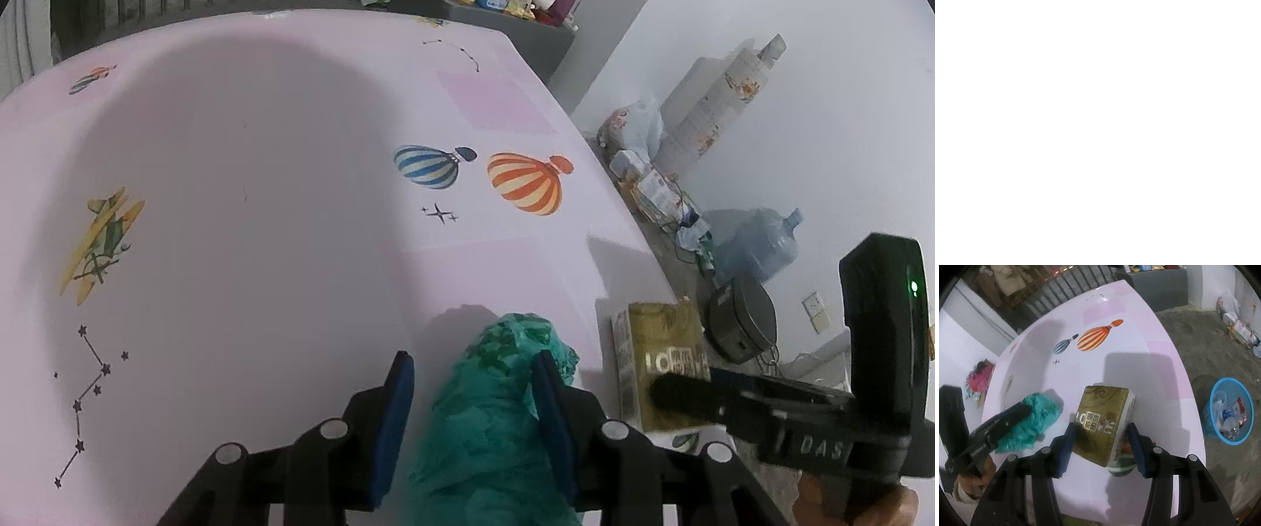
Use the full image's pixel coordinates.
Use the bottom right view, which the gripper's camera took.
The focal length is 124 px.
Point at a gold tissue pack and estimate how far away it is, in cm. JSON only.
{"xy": [1102, 421], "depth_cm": 10.8}
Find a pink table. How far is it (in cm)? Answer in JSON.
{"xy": [1170, 361], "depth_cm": 14.2}
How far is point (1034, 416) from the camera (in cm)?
14.3
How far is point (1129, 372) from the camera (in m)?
0.154
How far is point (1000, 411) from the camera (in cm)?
25.5
